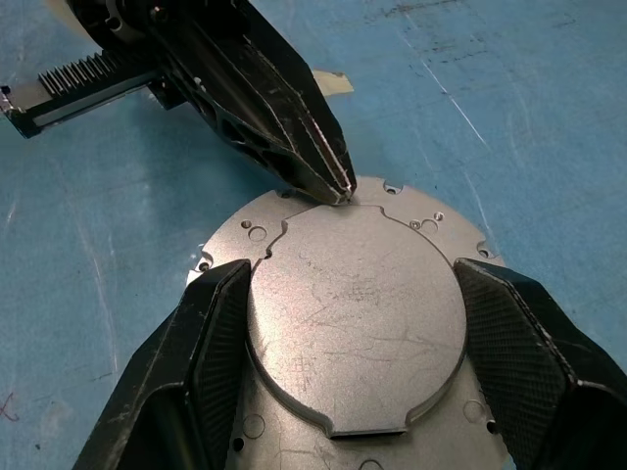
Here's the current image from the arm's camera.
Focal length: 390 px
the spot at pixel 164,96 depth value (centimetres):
14.1
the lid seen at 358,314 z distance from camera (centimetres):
9.3
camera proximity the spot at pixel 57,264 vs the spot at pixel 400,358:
spot at pixel 400,358
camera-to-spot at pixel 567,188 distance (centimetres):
17.5
